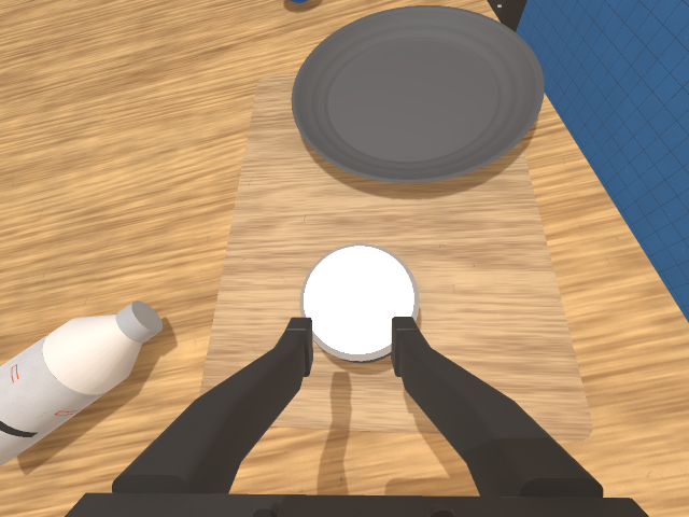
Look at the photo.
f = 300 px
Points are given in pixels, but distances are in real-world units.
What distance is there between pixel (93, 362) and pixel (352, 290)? 0.184 m
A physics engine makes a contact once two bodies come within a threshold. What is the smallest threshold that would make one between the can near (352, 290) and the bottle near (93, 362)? 0.114 m
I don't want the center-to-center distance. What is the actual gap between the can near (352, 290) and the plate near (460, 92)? 0.065 m
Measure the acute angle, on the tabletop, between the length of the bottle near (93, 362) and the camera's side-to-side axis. 36°
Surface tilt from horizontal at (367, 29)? 26°
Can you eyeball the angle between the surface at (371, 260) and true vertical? 90°
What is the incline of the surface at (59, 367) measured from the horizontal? 25°
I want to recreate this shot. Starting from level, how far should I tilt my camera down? 67°
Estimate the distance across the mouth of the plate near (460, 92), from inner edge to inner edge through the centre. 0.237 m
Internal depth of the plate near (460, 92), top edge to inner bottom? 0.015 m
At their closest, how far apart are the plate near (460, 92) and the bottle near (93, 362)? 0.194 m
